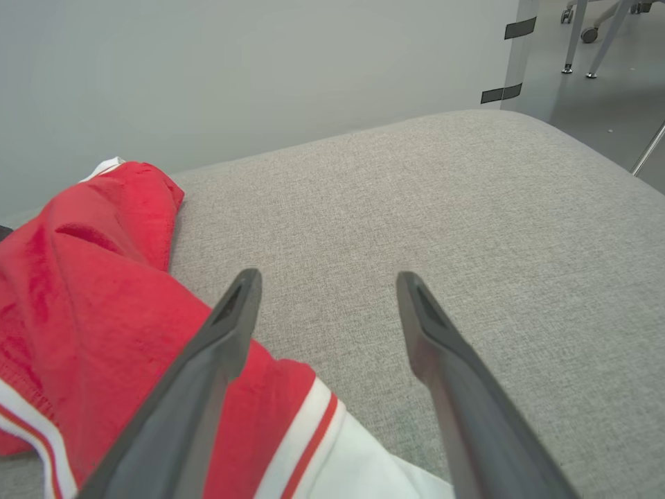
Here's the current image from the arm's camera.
- Let me know whether the pale wall at 185,68 is farther from the camera than 73 centimetres.
- no
- What's the distance from my viewpoint to the spot at 122,249, in cm?
- approximately 18.3 centimetres
- Quick check: how far is the sleeve at 359,464 from the pale wall at 185,68, in cm?
- approximately 54.0 centimetres
- From the camera's point of view, is the sleeve at 359,464 more than 20 centimetres away?
- no
